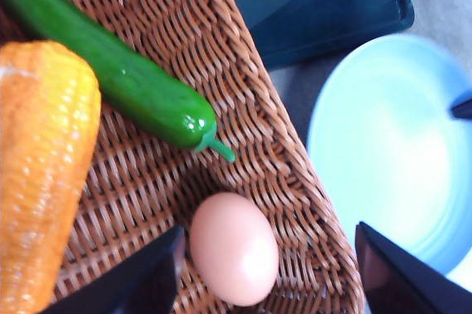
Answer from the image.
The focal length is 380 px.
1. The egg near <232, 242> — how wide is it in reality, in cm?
4.3
